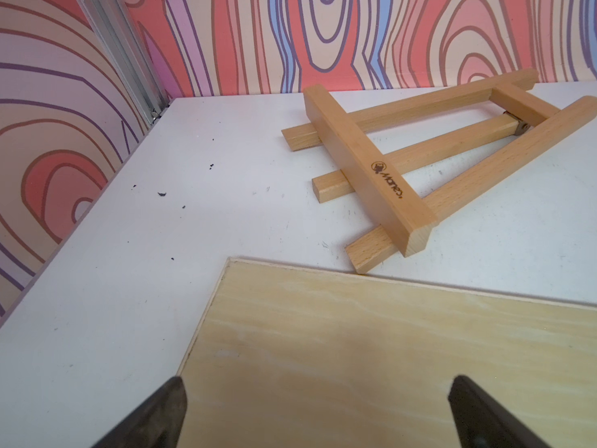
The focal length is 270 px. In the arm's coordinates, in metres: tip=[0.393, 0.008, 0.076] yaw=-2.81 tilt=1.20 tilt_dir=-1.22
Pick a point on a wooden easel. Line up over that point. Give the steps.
Wooden easel: at (373, 168)
Where the gripper would land: (323, 425)
Gap right in the image ≈ 0.040 m
Gap up in the image ≈ 0.137 m
Image right, in the arm's axes = (cos(yaw), sin(yaw)) = (cos(-2.81), sin(-2.81)) = (-0.946, -0.326)
Image up, in the arm's axes = (-sin(yaw), cos(yaw)) = (0.326, -0.946)
Move = gap right × image right + gap up × image up = 0.040 × (-0.946, -0.326) + 0.137 × (0.326, -0.946) = (0.007, -0.143) m
New position = tip + move = (0.393, 0.008) + (0.007, -0.143) = (0.400, -0.135) m
Distance to move = √(0.007² + (-0.143)²) = 0.143 m
Lined up before the move (within 0.02 m)? 0.143 ≥ 0.02, so no
